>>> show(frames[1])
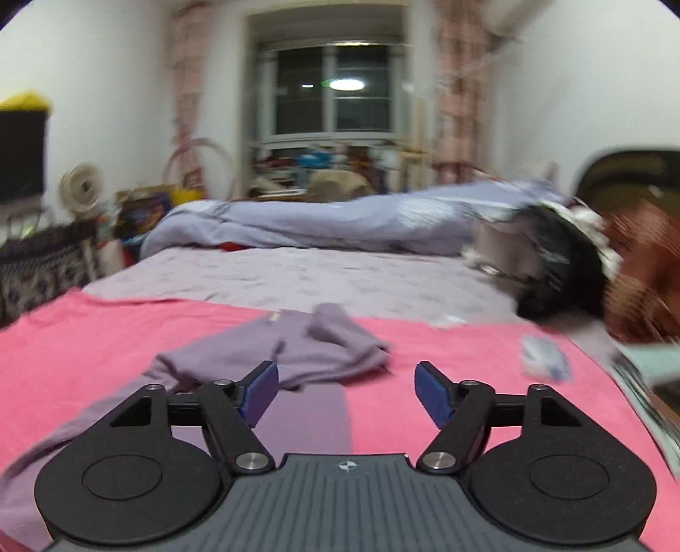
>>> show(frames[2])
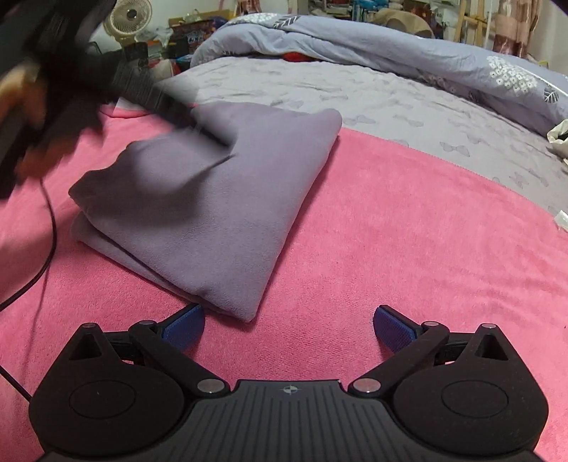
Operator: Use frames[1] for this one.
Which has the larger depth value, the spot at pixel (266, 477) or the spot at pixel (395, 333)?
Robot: spot at pixel (395, 333)
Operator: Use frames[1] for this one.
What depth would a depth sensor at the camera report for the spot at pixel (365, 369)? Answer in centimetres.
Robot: 41.1
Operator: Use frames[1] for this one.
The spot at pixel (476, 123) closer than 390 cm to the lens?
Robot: Yes
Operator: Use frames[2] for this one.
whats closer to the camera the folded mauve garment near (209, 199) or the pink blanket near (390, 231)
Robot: folded mauve garment
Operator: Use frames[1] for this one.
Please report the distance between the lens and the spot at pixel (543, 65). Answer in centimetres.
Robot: 131.8
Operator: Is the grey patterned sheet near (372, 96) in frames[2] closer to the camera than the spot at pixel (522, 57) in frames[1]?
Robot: Yes
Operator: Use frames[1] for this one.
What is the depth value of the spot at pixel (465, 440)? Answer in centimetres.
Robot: 6.4
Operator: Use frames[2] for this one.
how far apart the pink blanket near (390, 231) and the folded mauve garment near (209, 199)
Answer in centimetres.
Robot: 13.7
